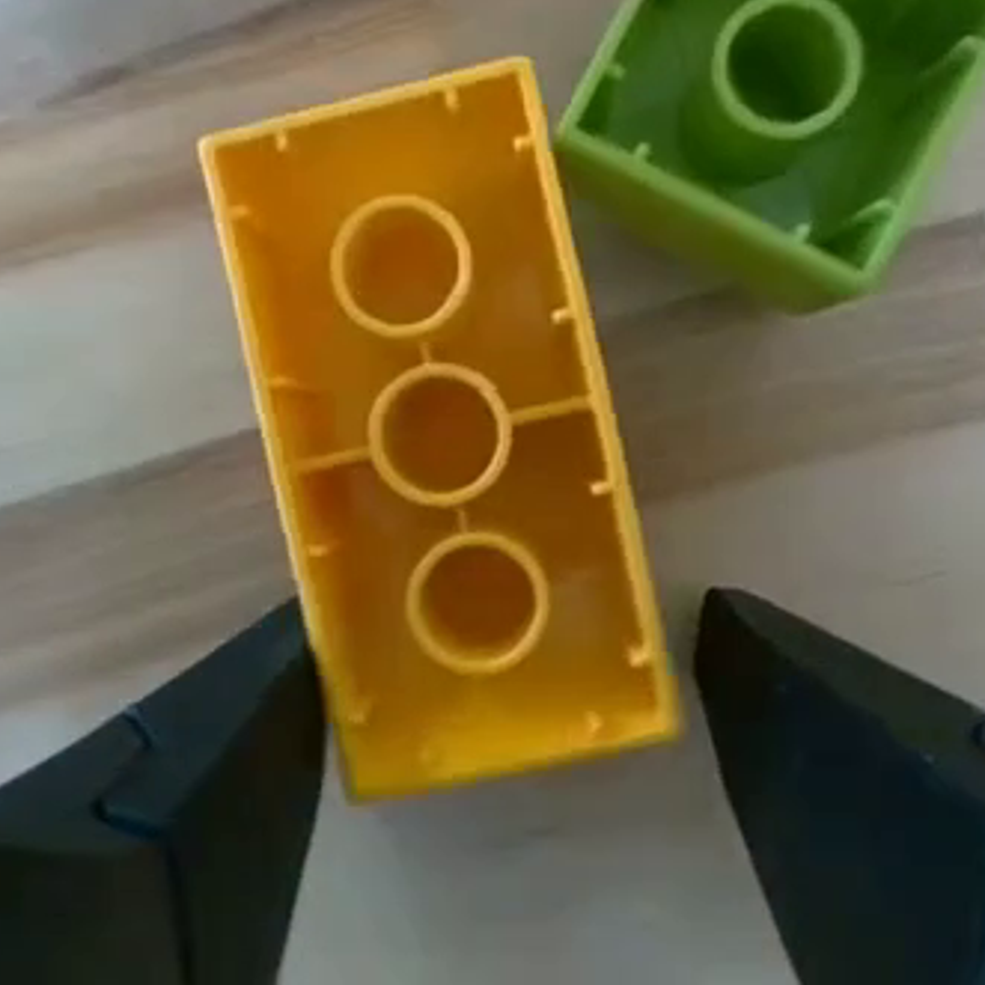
### Operator question: how far should I jog the arm left/right and up/down to center on the orange block near (385, 194)?
Lining the jaws up with the orange block near (385, 194) requires a translation of 1.5 cm to the left and 4.8 cm up.

### Before approaching the green block near (801, 43), how far must I move horizontally and vertically to be lined up?
The end effector points straight at the green block near (801, 43) after shifting 2.5 cm to the right and 6.1 cm up.

